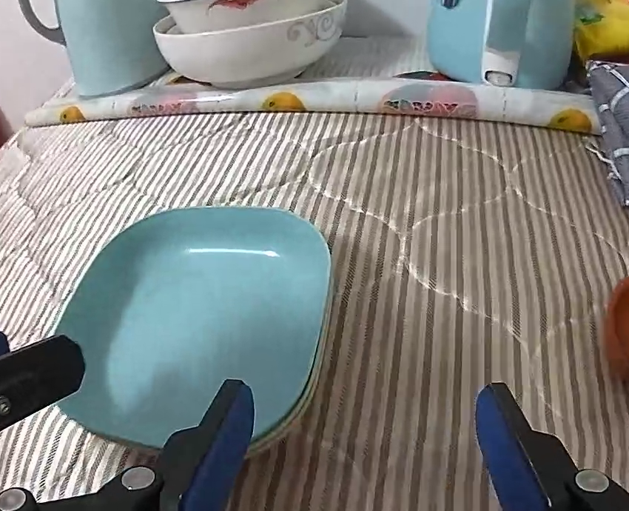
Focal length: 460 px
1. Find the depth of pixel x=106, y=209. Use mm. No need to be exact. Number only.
338
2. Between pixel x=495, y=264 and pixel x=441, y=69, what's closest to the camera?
pixel x=495, y=264
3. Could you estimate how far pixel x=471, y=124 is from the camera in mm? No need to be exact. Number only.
356
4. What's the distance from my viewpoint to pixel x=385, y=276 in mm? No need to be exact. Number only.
261
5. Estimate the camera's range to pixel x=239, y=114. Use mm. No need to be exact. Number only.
399
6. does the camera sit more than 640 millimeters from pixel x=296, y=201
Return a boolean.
false
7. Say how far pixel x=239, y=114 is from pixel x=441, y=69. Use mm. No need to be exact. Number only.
195
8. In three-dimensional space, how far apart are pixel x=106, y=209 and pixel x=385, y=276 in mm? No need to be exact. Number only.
227
